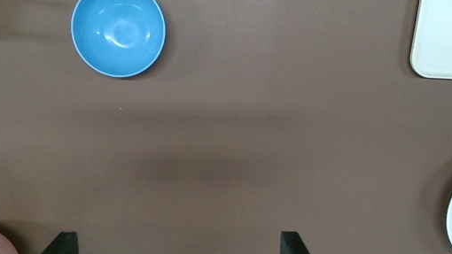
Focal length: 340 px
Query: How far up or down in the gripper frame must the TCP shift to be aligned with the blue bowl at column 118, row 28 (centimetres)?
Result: up by 15.5
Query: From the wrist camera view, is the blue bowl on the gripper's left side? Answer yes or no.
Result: Yes.
